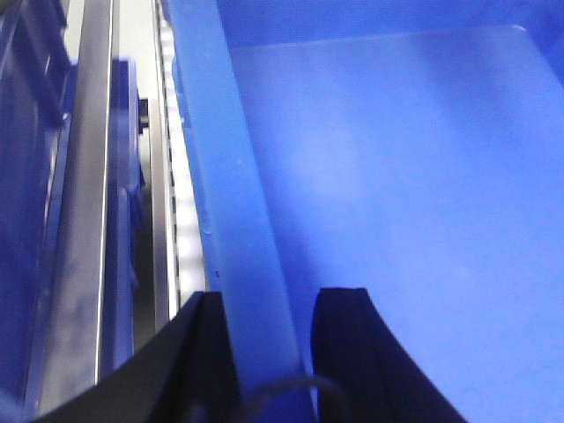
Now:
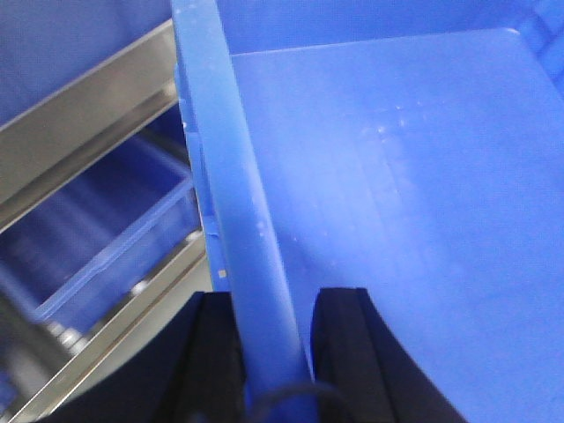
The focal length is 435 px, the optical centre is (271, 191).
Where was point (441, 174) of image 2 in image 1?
[443, 173]
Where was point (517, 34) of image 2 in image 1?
[523, 31]
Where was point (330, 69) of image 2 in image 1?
[331, 67]
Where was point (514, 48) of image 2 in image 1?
[518, 45]
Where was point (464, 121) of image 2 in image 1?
[467, 119]
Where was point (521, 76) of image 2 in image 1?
[525, 73]
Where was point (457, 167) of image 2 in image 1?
[460, 166]
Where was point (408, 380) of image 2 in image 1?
on the gripper
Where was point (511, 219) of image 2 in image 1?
[515, 219]
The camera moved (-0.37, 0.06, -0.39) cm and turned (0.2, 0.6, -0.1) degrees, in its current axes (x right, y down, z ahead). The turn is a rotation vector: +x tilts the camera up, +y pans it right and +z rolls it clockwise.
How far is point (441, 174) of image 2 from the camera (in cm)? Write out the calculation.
Same point in image 1: (443, 173)
Lens distortion: small
Without the rotation = (443, 173) rotated by (-0.2, -0.6, 0.1) degrees = (438, 175)
Disparity in x = 438 − 441 = -3 px, too small to triangulate
Depth ≈ 32.5 cm
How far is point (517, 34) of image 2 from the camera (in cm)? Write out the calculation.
Same point in image 1: (523, 31)
Lens distortion: small
Without the rotation = (523, 31) rotated by (-0.2, -0.6, 0.1) degrees = (517, 34)
Disparity in x = 517 − 517 = 0 px, too small to triangulate
Depth ≈ 39.5 cm
